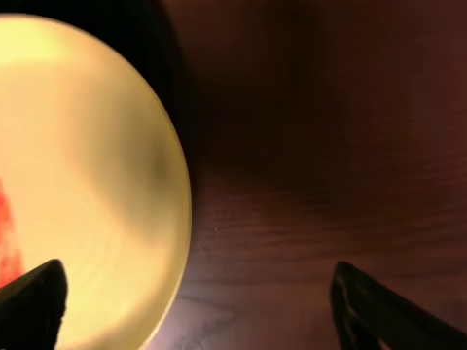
Operator: How far sideways, vertically and forward or back is the pale yellow plate @ x=36, y=169 from the tool tip? Reply in plain English.
Robot: About 83 mm to the left, 5 mm up and 78 mm forward.
